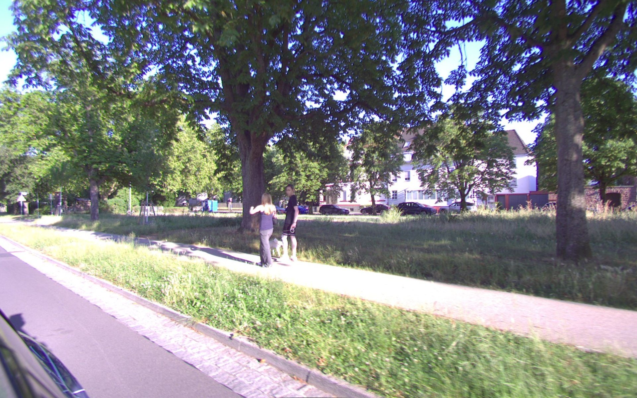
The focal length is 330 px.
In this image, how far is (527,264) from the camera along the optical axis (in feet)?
19.9

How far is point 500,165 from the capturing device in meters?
31.4

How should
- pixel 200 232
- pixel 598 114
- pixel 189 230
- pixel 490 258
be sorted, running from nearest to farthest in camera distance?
pixel 490 258
pixel 200 232
pixel 189 230
pixel 598 114

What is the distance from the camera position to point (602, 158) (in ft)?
74.9

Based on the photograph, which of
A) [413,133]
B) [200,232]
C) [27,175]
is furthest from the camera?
[27,175]

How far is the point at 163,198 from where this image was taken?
6458cm

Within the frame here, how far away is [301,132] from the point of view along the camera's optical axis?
14.5 meters

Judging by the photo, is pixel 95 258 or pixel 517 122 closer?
pixel 95 258

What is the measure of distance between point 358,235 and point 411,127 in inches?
160

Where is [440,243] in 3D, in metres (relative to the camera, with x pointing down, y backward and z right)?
(1.26, -9.35, 3.59)

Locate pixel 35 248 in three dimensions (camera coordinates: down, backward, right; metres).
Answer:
(1.84, -12.45, -10.48)

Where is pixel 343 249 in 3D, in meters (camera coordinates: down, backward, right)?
(1.34, -8.83, 0.80)

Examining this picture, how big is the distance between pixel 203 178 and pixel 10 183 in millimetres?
26978

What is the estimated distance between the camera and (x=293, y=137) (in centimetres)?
1678

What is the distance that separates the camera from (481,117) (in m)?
9.94

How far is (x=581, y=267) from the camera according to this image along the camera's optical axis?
577cm

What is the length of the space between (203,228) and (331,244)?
32.7ft

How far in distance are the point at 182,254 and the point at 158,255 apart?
1054 mm

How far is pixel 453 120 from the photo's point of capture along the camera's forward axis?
31.7 ft

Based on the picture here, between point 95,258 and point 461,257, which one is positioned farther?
point 95,258

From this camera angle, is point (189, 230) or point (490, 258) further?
point (189, 230)

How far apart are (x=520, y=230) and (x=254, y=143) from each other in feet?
31.6

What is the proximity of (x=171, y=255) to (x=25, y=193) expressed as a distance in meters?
50.1
